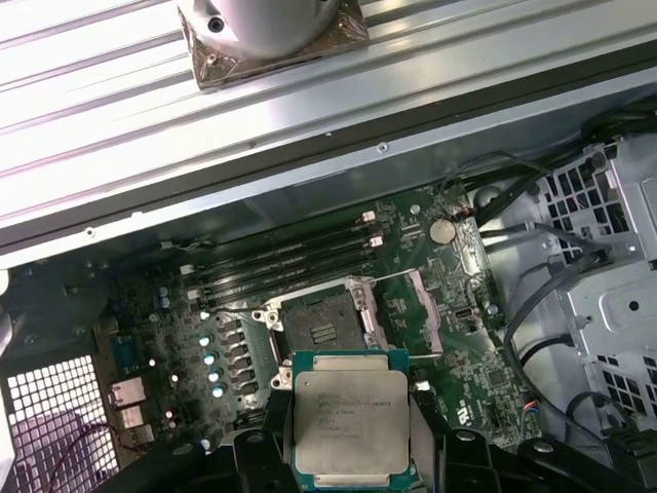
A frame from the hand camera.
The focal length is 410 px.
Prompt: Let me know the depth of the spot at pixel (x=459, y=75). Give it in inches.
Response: That's 14.0 inches.

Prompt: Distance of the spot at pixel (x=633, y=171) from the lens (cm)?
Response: About 24.9 centimetres from the camera.

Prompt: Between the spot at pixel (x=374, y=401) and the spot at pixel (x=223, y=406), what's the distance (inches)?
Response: Just about 8.1 inches.

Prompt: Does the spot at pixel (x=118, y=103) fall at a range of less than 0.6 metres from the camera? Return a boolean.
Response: True

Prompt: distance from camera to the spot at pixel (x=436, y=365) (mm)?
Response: 321 millimetres from the camera.

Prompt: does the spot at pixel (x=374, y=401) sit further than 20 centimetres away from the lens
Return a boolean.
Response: False

